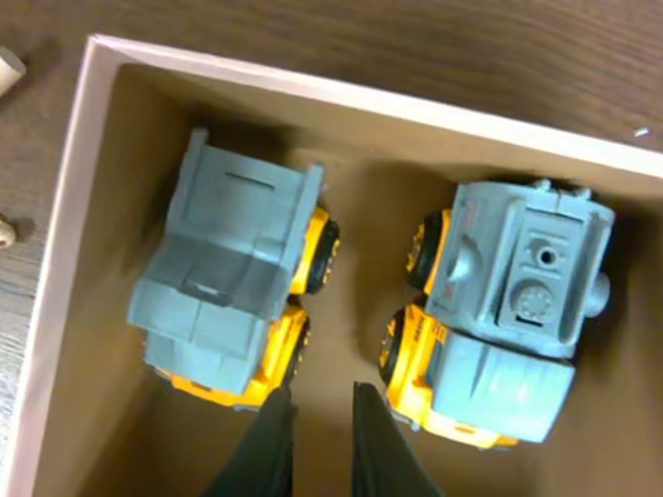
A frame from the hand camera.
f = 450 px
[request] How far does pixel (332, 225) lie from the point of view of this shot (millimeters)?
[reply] It's about 185 mm away.
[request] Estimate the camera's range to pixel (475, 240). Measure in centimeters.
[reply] I'd estimate 15.0 cm.
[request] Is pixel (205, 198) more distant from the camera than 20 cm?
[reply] no
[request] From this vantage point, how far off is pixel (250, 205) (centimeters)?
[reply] Looks like 14.9 cm.
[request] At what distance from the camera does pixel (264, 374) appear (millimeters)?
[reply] 164 mm from the camera.
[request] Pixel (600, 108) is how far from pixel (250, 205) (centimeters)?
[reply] ~16.6 cm
